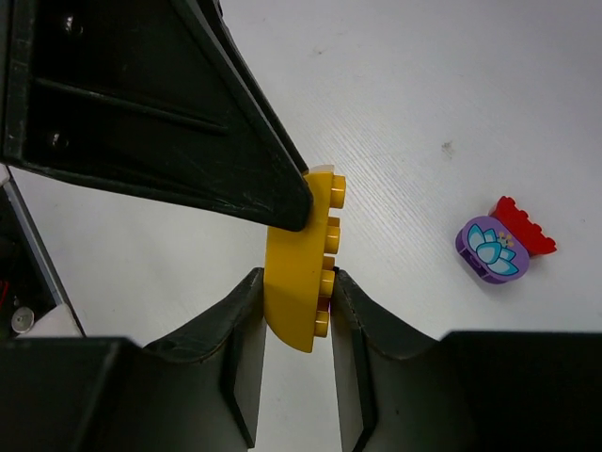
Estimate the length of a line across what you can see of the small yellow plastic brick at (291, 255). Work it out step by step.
Physical size ≈ 2.4 cm
Endpoints: (266, 252), (333, 260)
Size in pixels = √((333 − 266)² + (260 − 252)²) = 67 px
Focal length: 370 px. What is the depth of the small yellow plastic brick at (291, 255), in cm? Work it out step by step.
Depth = focal length × physical size ÷ size in pixels = 370 × 2.4 ÷ 67 = 13.3 cm
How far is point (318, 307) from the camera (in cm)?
13.0
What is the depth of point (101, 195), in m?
0.45
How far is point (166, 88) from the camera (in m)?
0.10
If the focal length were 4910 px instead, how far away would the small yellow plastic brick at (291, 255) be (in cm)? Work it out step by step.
Depth = focal length × physical size ÷ size in pixels = 4910 × 2.4 ÷ 67 = 175.9 cm
